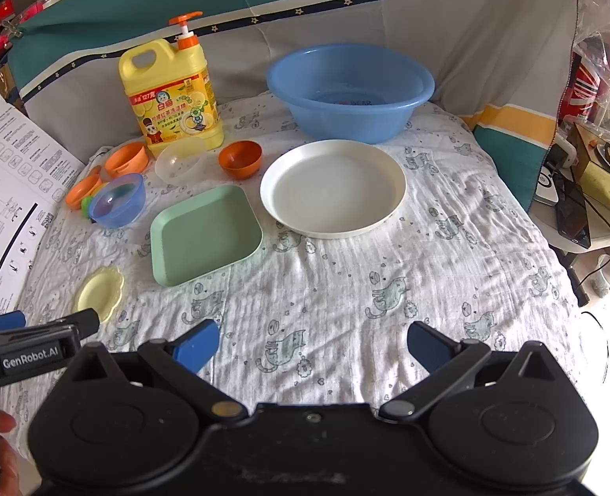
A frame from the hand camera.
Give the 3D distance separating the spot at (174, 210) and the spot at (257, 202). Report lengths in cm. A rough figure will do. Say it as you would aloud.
Twelve centimetres.
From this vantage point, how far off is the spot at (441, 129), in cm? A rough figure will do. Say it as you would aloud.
Forty-five centimetres.
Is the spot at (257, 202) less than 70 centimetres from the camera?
Yes.
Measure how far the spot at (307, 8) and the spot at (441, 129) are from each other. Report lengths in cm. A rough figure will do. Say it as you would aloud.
Thirty-four centimetres.
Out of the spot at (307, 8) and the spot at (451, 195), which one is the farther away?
The spot at (307, 8).
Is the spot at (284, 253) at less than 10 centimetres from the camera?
No.
